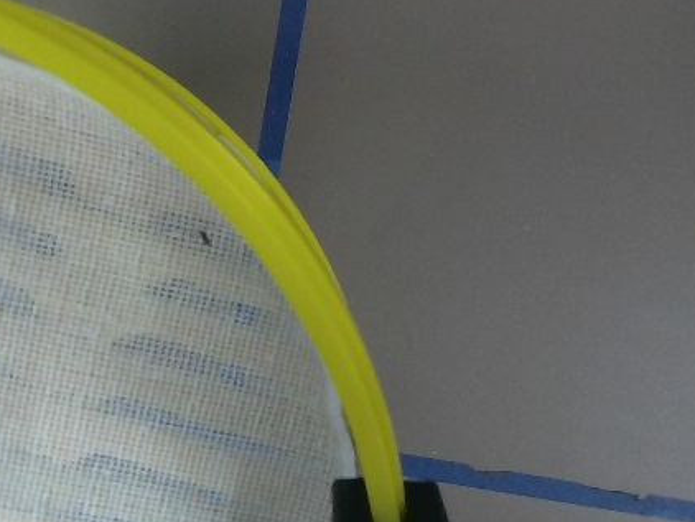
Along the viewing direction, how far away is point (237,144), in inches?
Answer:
5.7
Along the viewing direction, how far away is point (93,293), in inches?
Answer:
6.5
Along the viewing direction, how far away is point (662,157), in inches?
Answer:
12.5
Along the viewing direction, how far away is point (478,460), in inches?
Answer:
12.9
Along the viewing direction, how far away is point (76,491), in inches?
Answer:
6.9
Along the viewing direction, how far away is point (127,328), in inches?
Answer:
6.6
